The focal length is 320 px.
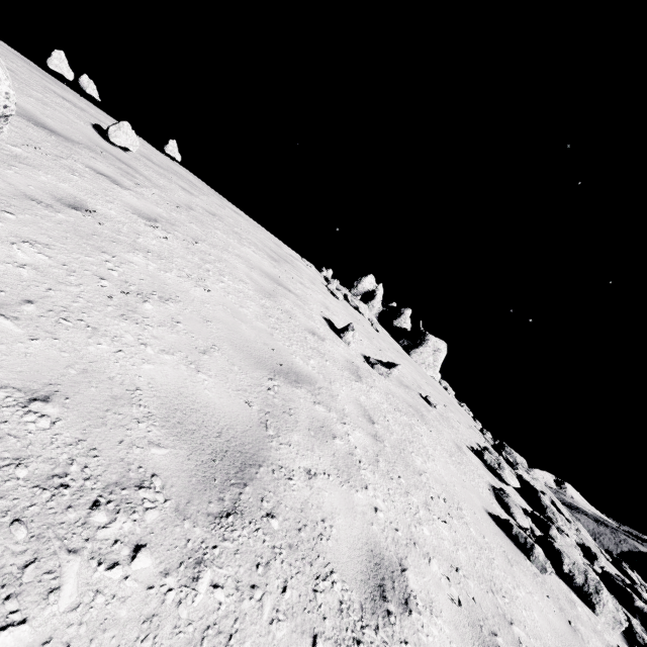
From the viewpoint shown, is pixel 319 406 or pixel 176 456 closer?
pixel 176 456

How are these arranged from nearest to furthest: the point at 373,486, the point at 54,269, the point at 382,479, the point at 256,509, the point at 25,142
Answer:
the point at 256,509, the point at 54,269, the point at 373,486, the point at 382,479, the point at 25,142

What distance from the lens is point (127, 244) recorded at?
3.43 meters

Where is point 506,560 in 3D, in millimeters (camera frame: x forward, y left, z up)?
(3721, -2110, -2727)

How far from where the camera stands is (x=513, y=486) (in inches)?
322

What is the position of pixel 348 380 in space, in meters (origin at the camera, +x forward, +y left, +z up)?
(5.10, -0.39, -0.90)

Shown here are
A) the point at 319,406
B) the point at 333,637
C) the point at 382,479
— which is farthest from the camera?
the point at 319,406

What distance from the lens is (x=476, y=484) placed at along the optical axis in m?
5.55

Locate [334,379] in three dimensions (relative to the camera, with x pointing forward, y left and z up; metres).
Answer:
(4.62, -0.15, -0.80)

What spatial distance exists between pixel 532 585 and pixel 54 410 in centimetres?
491

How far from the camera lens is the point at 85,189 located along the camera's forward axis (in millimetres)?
3928

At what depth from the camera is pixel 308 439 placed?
275cm

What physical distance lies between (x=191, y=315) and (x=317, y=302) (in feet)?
21.5

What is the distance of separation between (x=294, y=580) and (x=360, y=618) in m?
0.42

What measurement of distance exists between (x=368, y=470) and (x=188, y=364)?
192 cm

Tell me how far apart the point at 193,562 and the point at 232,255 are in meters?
5.81

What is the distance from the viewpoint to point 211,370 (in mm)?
2541

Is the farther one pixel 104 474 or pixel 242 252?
pixel 242 252

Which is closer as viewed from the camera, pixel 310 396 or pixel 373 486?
pixel 373 486

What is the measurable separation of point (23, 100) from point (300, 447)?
718cm

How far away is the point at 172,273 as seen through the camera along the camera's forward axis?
11.8ft

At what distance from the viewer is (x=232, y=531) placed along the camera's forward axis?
1511mm

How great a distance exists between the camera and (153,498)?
4.50ft
